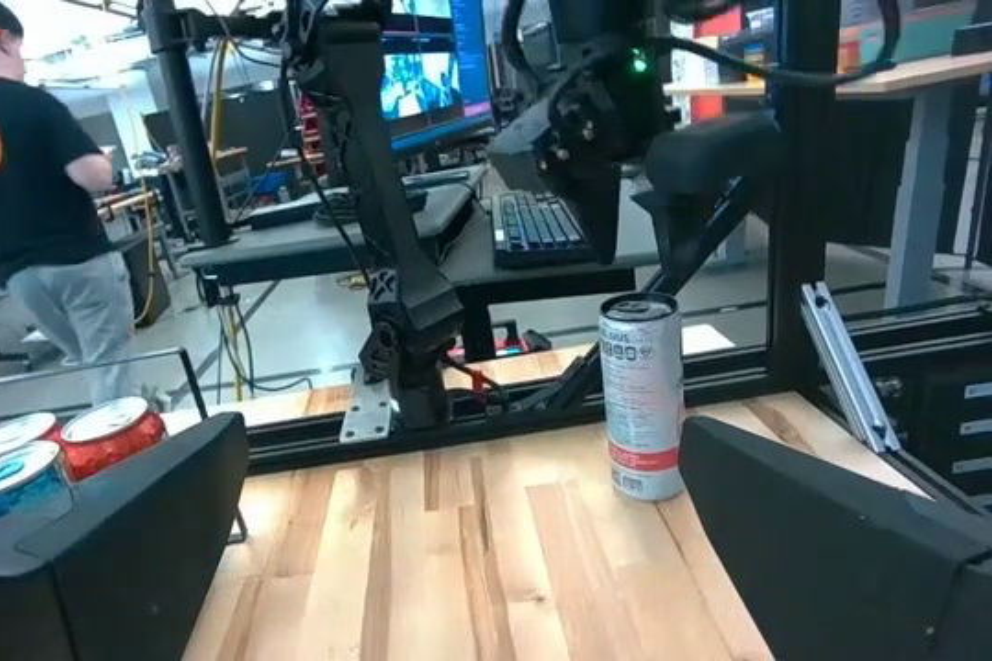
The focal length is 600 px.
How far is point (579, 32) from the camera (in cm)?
34.1
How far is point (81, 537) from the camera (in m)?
0.062
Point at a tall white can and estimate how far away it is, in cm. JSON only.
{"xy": [640, 399], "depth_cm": 43.1}
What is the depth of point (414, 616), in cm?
40.6
